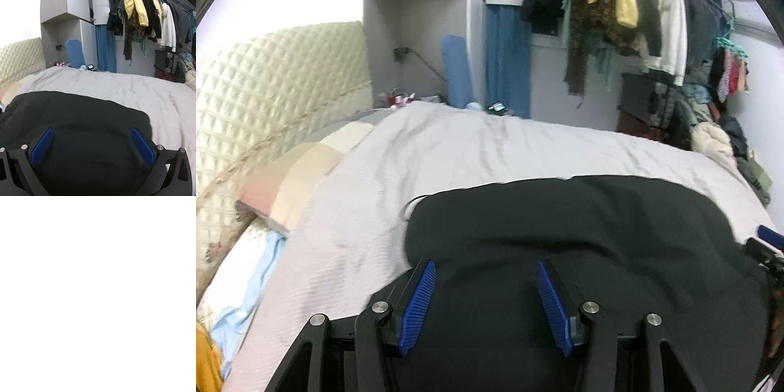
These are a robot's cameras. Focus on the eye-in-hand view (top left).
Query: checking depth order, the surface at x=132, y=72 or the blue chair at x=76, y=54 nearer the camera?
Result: The blue chair at x=76, y=54.
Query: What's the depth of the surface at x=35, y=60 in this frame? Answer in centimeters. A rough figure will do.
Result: Approx. 92 cm.
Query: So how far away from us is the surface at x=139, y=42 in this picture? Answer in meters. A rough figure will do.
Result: Approx. 1.42 m.
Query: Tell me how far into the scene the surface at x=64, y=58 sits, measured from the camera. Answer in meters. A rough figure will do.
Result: Approx. 1.44 m.
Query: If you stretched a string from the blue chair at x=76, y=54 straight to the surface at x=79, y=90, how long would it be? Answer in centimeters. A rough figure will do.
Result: Approx. 78 cm.
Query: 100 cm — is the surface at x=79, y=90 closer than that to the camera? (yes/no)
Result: Yes.
